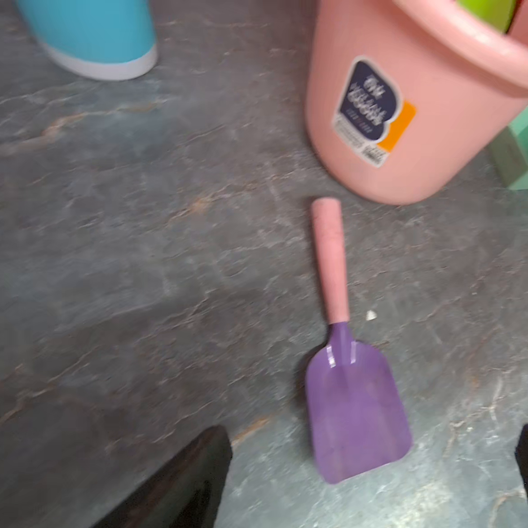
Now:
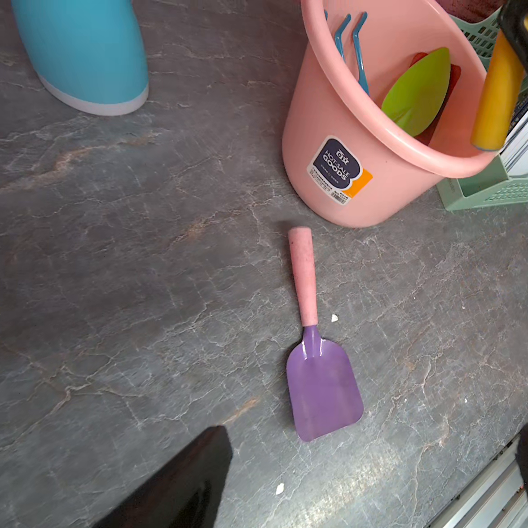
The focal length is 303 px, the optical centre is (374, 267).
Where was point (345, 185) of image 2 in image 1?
[381, 132]
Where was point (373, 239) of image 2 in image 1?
[418, 220]
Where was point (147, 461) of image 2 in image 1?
[113, 501]
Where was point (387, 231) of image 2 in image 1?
[435, 212]
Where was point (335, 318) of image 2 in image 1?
[372, 316]
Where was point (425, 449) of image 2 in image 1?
[502, 500]
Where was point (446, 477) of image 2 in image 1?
out of view
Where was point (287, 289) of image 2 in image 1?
[311, 277]
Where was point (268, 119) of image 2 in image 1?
[293, 87]
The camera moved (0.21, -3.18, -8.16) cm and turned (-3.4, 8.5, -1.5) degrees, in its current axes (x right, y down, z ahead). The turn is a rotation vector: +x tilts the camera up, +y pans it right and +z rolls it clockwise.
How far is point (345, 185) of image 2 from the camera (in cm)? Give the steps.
Same point in image 1: (381, 132)
Lens distortion: small, but non-square pixels can throw off triangulation
Depth ~ 30.3 cm
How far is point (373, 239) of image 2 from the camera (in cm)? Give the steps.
Same point in image 1: (418, 220)
Lens distortion: small
Corrected for the turn = (418, 220) rotated by (3.4, -8.5, 1.5) degrees = (374, 203)
Disparity in y = 203 - 239 = -36 px
Pixels from centre = 203 - 267 = -64 px
Depth = (focal length * move down - pixels from centre * move ahead) / disparity = (303 * (-3.18) - (-64) * (-8.16)) / (-36) = (-963.54 - 522.24) / (-36) = -1485.78 / (-36) = 41.3 cm
